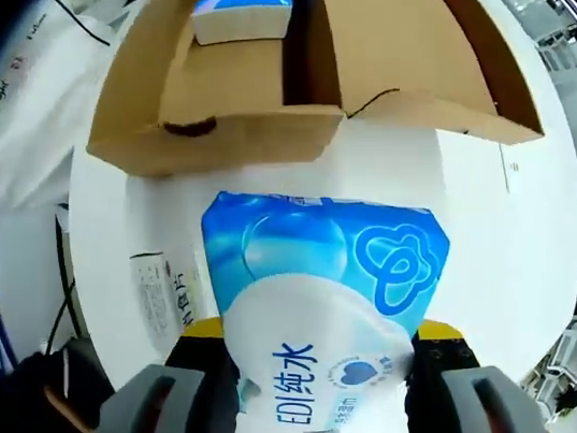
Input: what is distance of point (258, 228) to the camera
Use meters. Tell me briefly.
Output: In camera coordinates, point (258, 228) has a depth of 0.063 meters.
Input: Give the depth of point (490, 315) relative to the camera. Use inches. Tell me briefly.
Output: The camera is separated from point (490, 315) by 7.7 inches.
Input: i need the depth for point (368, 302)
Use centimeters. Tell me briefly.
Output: The camera sees point (368, 302) at a depth of 6.1 centimeters.
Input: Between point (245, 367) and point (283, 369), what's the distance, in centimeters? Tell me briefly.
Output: Going straight from point (245, 367) to point (283, 369) covers 1.4 centimeters.
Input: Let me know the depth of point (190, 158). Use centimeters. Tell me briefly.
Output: Point (190, 158) is at a depth of 14.5 centimeters.
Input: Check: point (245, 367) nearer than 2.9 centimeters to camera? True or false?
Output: False.
